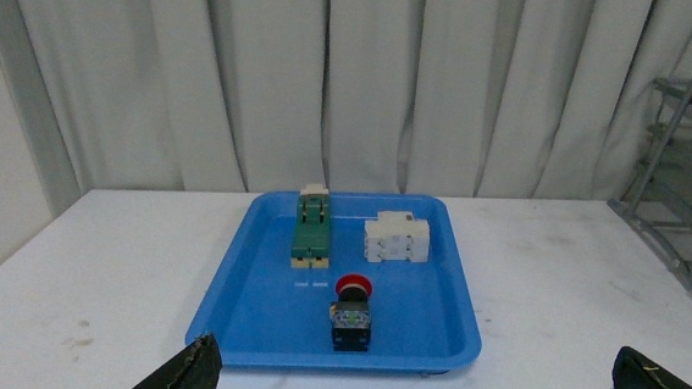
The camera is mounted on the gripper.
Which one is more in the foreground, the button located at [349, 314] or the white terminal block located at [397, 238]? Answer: The button.
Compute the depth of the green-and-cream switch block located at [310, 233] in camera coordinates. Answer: 0.60m.
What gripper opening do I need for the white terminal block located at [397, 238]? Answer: 0.08m.
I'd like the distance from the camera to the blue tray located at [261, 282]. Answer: 0.55m.
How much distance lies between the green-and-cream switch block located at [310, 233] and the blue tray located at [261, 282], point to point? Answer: 0.09m.
